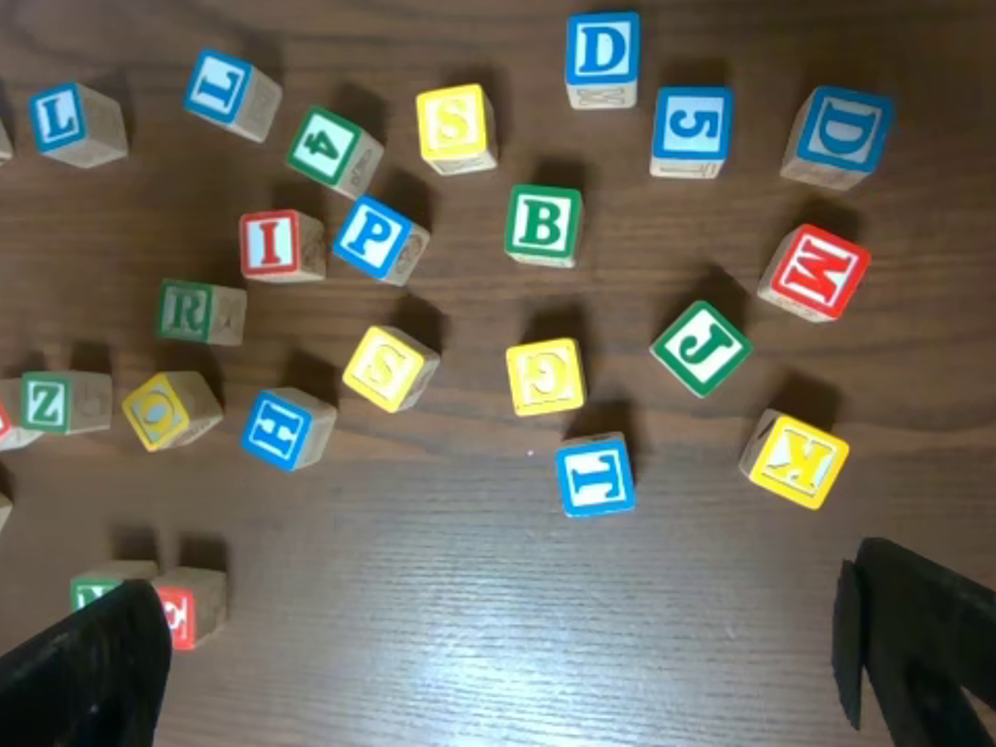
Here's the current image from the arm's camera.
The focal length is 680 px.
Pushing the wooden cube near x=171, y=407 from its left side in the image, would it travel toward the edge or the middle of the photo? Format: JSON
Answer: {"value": "the middle"}
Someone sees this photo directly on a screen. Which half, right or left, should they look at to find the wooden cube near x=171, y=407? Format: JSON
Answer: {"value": "left"}
